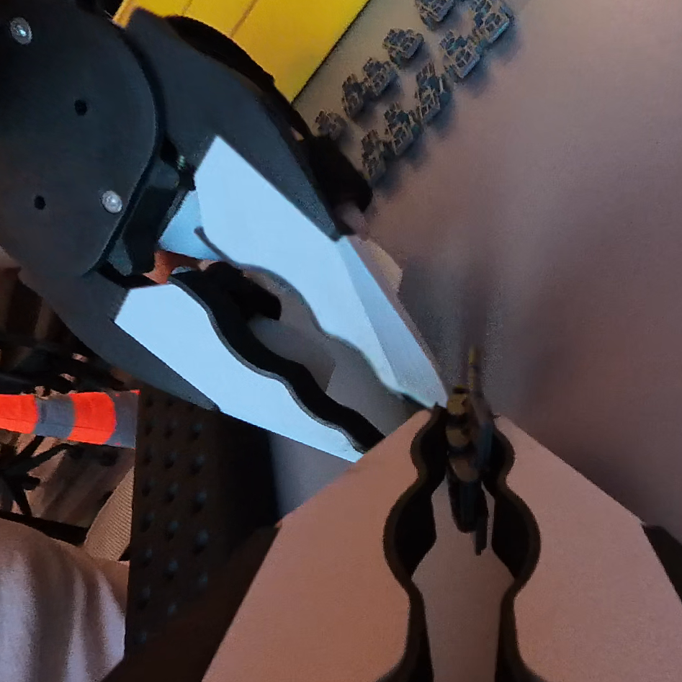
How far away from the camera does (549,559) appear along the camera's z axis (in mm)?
78

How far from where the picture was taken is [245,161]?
0.589 feet

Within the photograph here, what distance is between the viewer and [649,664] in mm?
58

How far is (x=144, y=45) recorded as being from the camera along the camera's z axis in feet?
0.603

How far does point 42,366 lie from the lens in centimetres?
247.2

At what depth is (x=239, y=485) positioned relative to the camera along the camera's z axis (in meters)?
0.257

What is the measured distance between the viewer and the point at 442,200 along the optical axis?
0.261m
